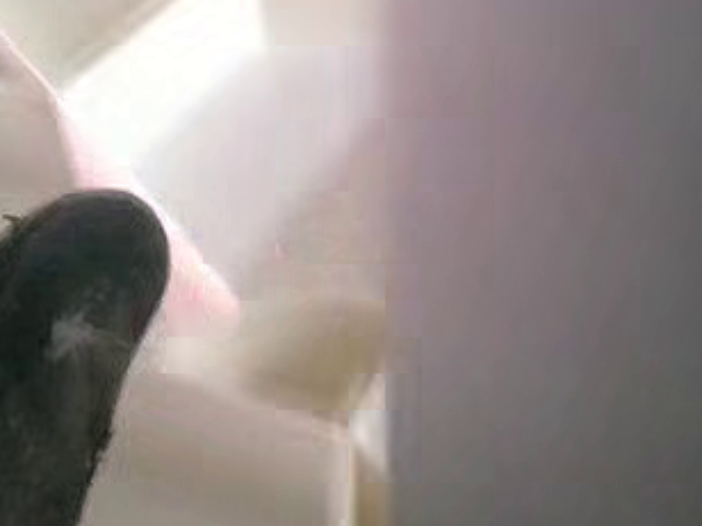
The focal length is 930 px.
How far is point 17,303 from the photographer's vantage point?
7.5 cm

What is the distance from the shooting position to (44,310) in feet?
0.252

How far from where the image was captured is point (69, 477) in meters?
0.079

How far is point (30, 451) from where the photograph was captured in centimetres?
7.1

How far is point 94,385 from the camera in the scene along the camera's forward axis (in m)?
0.083

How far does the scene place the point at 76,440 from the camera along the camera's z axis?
7.9cm

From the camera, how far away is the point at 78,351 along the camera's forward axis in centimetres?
8.0
